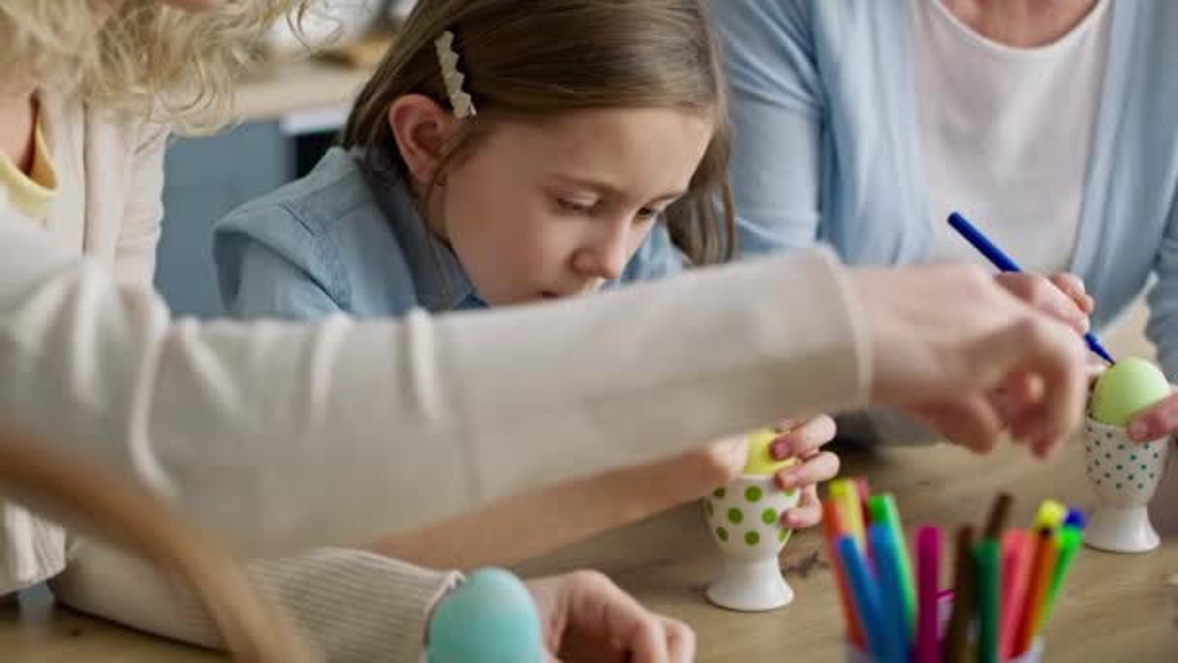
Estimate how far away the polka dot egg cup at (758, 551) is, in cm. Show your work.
Edge pixels: (752, 474), (752, 611)
Real size parallel to the image plane ≈ 6.9 cm
Size in pixels = 611 - 474 = 137 px
Focal length ≈ 3040 px
Depth = focal length · real size / size in pixels = 3040 · 6.9 / 137 = 153.1 cm
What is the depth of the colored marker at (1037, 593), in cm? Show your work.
Edge pixels: (1049, 530), (1022, 655)
Real size parallel to the image plane ≈ 5.3 cm
Size in pixels = √((1049 - 1022)² + (655 - 530)²) = 128 px
Depth = focal length · real size / size in pixels = 3040 · 5.3 / 128 = 125.9 cm
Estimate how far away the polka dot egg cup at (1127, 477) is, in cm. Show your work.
Edge pixels: (1125, 429), (1112, 552)
Real size parallel to the image plane ≈ 6.6 cm
Size in pixels = √((1125 - 1112)² + (552 - 429)²) = 124 px
Depth = focal length · real size / size in pixels = 3040 · 6.6 / 124 = 161.8 cm
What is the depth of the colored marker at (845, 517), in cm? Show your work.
Edge pixels: (852, 478), (861, 547)
Real size parallel to the image plane ≈ 2.9 cm
Size in pixels = √((861 - 852)² + (547 - 478)²) = 70 px
Depth = focal length · real size / size in pixels = 3040 · 2.9 / 70 = 125.9 cm
